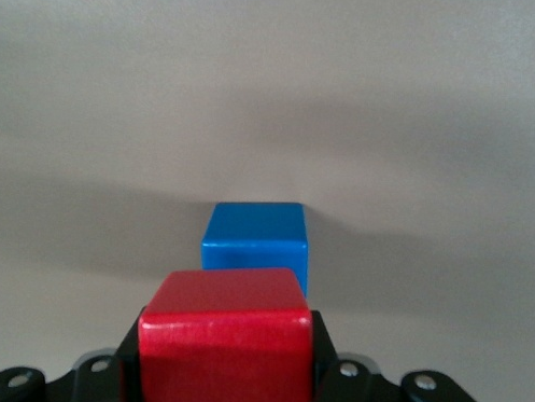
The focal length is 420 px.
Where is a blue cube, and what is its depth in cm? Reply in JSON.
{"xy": [255, 241], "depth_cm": 19.2}
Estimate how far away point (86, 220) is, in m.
0.240
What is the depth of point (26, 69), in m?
0.215
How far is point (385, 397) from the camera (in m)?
0.109
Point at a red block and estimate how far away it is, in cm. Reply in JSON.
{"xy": [222, 350], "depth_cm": 12.1}
